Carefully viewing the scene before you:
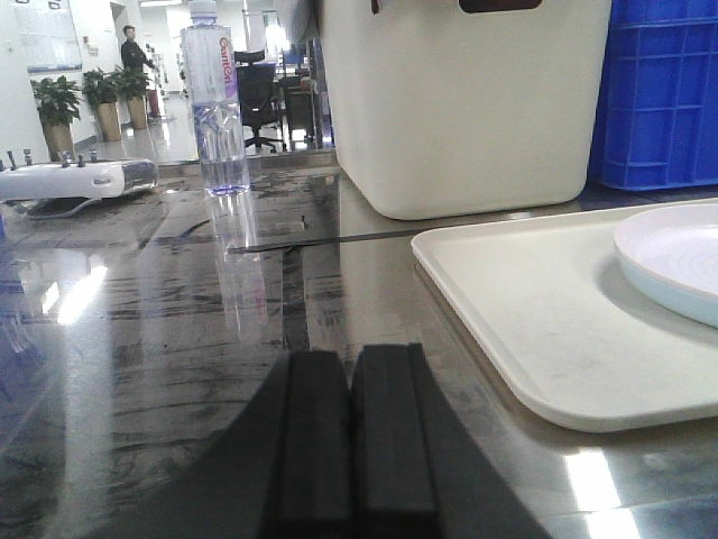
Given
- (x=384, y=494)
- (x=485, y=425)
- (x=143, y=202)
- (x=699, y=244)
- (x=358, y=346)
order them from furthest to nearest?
(x=143, y=202) > (x=699, y=244) > (x=358, y=346) > (x=485, y=425) > (x=384, y=494)

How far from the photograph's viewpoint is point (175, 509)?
6.7 cm

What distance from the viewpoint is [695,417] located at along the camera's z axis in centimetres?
23.6

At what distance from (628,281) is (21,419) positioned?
1.220ft

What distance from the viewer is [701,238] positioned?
0.42 metres

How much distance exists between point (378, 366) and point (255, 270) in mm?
360

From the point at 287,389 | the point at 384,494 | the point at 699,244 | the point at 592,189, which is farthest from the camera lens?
the point at 592,189

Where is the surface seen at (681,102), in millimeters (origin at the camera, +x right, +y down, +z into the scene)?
(327, -139, 543)

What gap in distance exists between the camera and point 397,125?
504 mm

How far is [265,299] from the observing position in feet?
1.30

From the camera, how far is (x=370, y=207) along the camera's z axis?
0.60 metres

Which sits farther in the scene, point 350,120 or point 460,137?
point 350,120

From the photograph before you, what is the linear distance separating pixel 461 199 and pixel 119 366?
34.2 centimetres

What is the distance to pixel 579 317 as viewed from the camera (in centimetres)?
33.5

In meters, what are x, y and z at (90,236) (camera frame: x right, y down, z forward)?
(-0.262, -0.009, 0.570)

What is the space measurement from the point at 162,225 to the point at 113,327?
0.24 m

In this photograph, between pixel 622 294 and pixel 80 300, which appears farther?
pixel 80 300

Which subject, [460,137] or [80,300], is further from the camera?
[460,137]

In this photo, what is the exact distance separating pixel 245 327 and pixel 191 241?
204 mm

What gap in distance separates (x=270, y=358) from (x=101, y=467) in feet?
0.34

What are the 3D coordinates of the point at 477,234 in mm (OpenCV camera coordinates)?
(113, -9, 476)

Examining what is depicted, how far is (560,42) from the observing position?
1.623 feet

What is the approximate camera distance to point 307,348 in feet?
1.07
